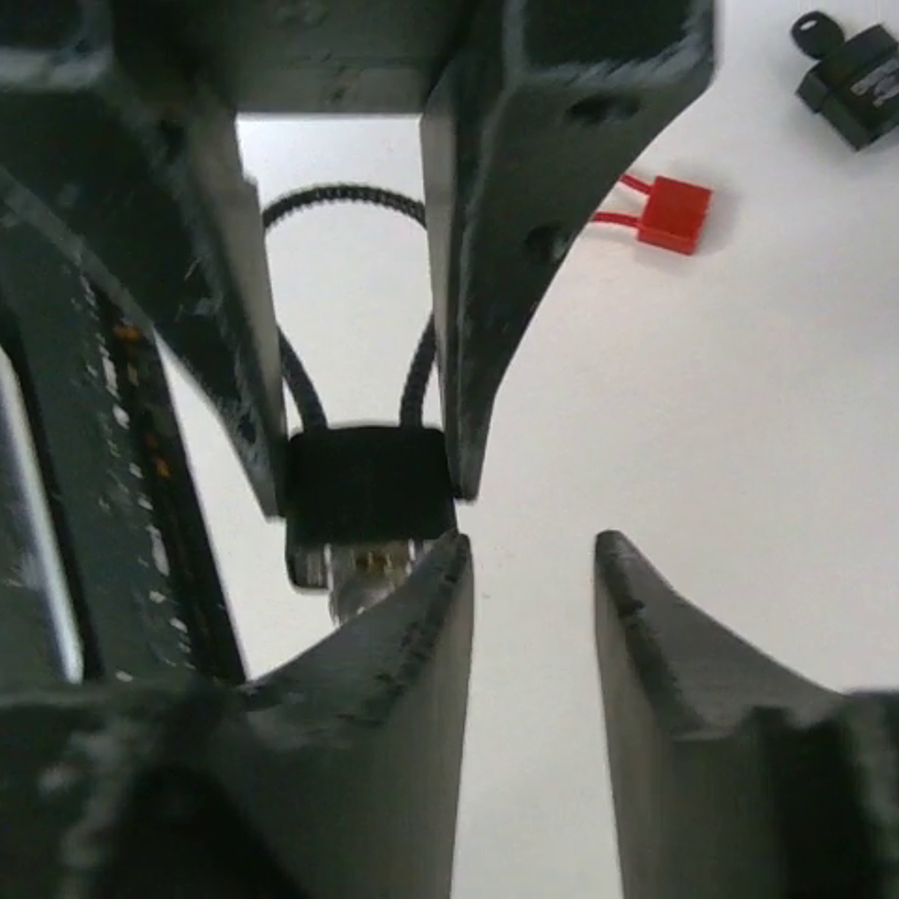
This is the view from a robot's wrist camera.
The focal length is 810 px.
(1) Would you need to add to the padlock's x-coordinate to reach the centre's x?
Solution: No
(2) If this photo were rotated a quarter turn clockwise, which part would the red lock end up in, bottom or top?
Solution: Bottom
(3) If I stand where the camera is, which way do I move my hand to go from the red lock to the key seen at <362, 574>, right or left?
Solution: Left
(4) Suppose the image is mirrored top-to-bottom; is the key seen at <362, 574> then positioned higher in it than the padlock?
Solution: Yes
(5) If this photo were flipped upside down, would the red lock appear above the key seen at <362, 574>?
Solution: No
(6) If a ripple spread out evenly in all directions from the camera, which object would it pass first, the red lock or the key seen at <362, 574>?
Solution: The key
